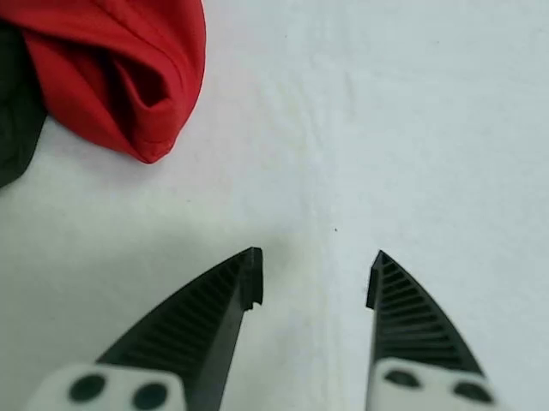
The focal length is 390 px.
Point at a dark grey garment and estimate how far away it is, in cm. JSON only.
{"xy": [21, 106], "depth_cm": 13.4}
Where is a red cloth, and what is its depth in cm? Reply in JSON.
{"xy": [118, 63], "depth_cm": 13.4}
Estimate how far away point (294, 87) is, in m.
0.169
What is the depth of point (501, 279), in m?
0.173
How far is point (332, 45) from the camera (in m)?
0.178
